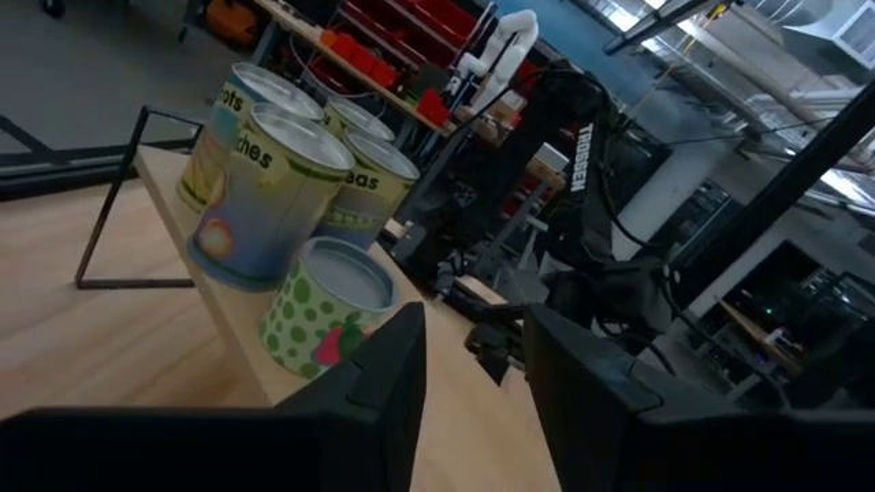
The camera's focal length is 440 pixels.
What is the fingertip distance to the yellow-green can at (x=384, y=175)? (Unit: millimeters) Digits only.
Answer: 230
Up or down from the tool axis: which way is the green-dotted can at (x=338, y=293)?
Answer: down
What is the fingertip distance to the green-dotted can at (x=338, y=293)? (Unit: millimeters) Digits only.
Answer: 145
